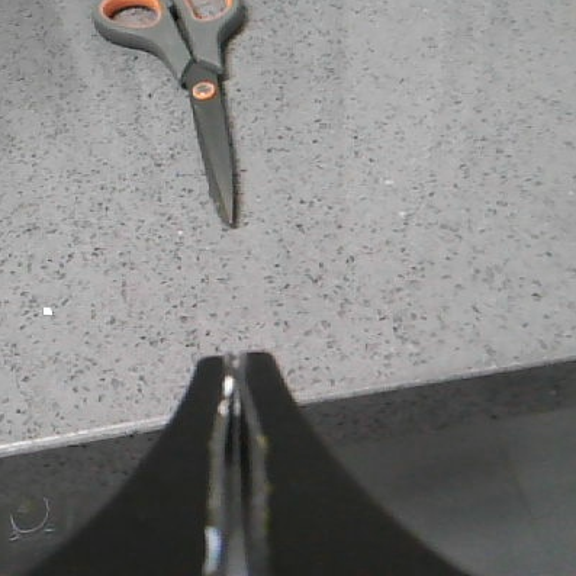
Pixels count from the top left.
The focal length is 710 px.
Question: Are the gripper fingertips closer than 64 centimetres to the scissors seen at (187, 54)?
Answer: Yes

